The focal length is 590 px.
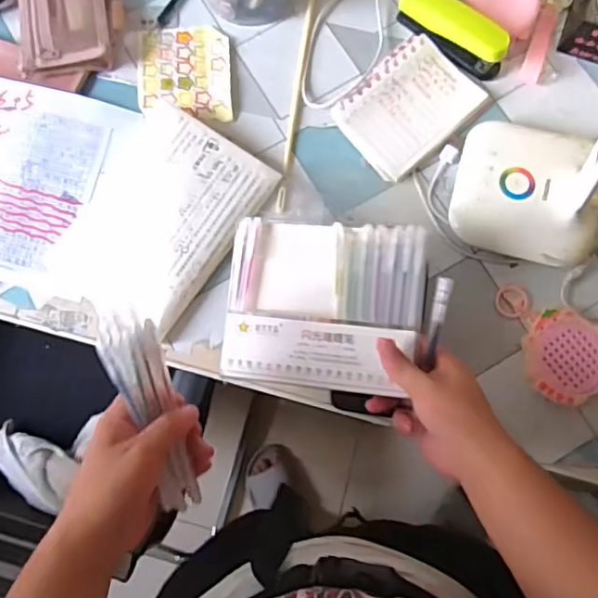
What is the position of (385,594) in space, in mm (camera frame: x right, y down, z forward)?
(58, 199, 406)

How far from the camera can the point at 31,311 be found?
59.7cm

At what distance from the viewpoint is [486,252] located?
589mm

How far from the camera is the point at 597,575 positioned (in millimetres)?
376

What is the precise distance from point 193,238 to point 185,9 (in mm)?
270

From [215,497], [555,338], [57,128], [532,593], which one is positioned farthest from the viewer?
[215,497]

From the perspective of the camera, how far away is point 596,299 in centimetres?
58.0

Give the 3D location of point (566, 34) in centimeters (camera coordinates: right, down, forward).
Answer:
(29.0, -28.7, 63.7)

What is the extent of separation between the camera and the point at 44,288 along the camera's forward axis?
59.7 centimetres

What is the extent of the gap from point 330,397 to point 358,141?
0.858ft

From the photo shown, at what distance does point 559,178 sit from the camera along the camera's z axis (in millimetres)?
572

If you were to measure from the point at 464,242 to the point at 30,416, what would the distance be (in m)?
0.705

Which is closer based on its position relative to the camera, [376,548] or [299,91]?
[376,548]

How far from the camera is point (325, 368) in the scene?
1.703 ft

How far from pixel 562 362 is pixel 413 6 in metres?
0.388

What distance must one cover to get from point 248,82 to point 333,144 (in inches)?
4.56

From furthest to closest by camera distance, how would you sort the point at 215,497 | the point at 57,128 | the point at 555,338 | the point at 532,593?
the point at 215,497
the point at 57,128
the point at 555,338
the point at 532,593

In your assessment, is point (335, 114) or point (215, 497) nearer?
point (335, 114)

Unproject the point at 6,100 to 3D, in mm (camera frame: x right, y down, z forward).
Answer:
(-310, -210, 625)

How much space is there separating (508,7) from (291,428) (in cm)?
92.6

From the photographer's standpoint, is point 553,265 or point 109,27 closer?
point 553,265

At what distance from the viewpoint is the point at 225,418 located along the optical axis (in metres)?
1.258

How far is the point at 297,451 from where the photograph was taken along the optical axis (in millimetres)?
1285
